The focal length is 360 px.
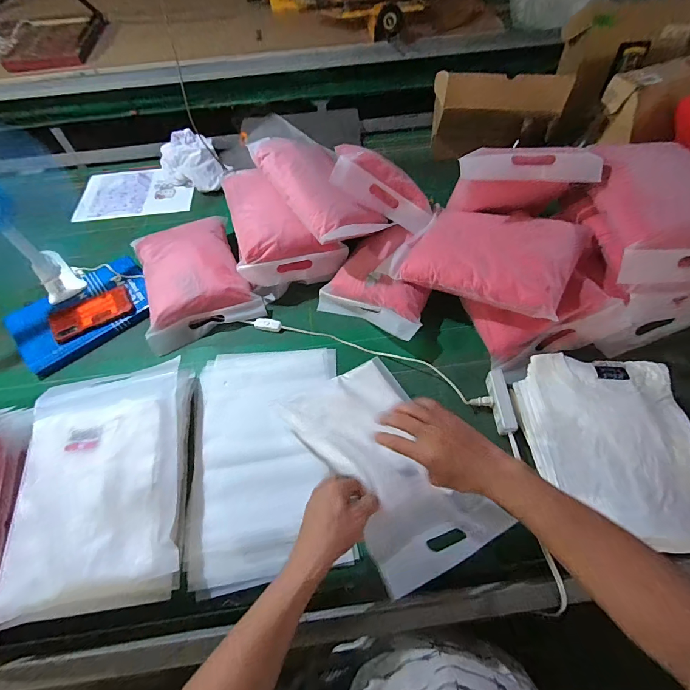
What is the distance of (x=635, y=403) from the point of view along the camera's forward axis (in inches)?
21.95

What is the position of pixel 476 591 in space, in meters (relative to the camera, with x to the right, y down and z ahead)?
(0.193, 0.361, 0.522)

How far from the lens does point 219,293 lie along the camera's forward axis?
746 mm

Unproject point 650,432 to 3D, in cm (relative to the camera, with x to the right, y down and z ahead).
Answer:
(45.8, 13.1, 53.3)

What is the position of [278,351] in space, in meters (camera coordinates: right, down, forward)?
(-0.139, 0.015, 0.744)

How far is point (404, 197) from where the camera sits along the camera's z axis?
76.9 centimetres

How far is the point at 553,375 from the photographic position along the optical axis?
599 millimetres

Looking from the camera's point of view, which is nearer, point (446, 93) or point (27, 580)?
point (27, 580)

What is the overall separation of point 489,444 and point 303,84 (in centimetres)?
181.0

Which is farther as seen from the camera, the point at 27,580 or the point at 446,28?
the point at 446,28

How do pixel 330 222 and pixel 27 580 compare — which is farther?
pixel 330 222

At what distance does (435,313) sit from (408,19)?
152.2 cm

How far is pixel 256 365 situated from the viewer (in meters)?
0.725

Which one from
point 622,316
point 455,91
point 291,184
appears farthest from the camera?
point 455,91

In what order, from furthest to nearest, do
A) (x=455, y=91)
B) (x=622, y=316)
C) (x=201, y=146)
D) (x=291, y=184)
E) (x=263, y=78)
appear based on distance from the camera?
(x=263, y=78)
(x=201, y=146)
(x=455, y=91)
(x=291, y=184)
(x=622, y=316)

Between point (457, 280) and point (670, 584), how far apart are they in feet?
1.593

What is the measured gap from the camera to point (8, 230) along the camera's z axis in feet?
2.380

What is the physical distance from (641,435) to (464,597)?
35.6 centimetres

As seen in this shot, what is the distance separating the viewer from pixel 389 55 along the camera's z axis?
1505 mm

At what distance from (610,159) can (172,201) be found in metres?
1.057

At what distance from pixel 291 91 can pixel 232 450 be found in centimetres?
168.8

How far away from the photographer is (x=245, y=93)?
162.2 cm

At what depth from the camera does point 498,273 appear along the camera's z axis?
62.5 centimetres
